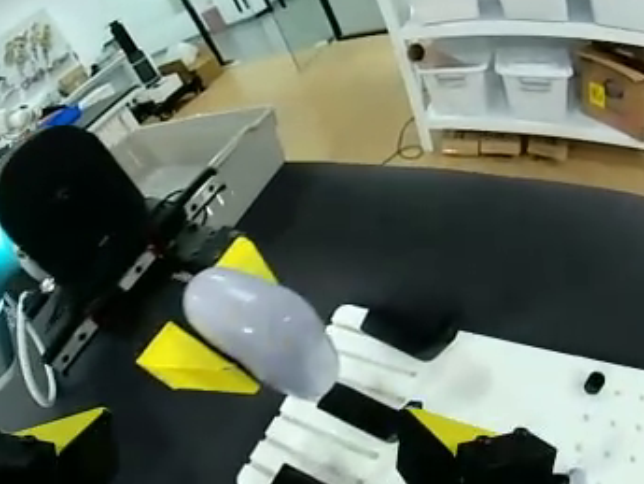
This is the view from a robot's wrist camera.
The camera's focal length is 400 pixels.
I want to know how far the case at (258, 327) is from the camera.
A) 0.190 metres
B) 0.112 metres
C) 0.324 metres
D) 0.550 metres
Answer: B
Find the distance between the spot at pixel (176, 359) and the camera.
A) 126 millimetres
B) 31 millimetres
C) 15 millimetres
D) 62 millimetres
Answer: A
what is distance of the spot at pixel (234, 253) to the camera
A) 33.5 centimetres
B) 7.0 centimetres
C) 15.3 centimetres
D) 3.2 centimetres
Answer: C
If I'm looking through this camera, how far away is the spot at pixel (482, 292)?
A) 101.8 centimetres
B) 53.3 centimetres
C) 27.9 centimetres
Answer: C
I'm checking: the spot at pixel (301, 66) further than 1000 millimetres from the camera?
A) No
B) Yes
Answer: B
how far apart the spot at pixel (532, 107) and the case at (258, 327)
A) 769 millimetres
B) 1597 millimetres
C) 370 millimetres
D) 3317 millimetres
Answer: B
